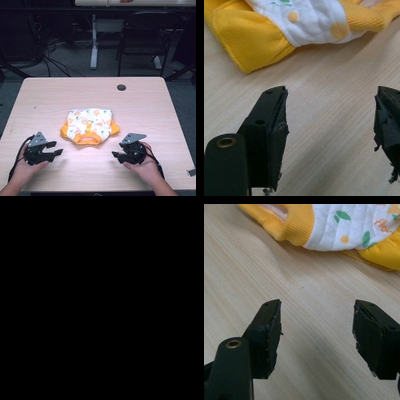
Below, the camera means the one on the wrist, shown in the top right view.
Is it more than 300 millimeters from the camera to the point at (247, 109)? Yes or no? No
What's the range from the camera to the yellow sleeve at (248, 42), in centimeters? 14.5 centimeters
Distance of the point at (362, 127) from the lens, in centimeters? 14.2 centimeters
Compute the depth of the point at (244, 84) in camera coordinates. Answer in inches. 6.1 inches
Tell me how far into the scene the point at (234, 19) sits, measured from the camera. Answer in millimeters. 142 millimeters
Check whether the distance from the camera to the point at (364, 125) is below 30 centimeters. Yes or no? Yes
